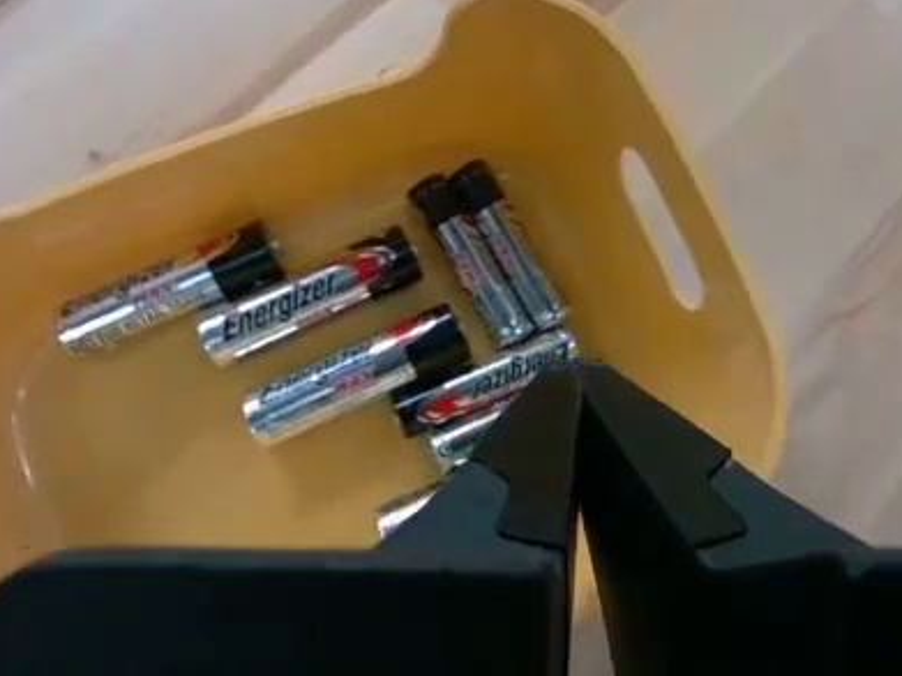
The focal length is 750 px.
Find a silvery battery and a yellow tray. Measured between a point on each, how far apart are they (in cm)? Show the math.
Silvery battery: pixel (421, 347), depth ~ 16.2 cm
Yellow tray: pixel (35, 448), depth ~ 15.8 cm
Difference across the image ~ 8.5 cm
Depth difference = 16.2 - 15.8 = 0.4 cm
Total distance = sqrt(difference across the image**2 + depth difference**2) = sqrt(8.5**2 + 0.4**2) = 8.5 cm
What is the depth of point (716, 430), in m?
0.131
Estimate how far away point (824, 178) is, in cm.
19.4
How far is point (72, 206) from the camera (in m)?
0.142
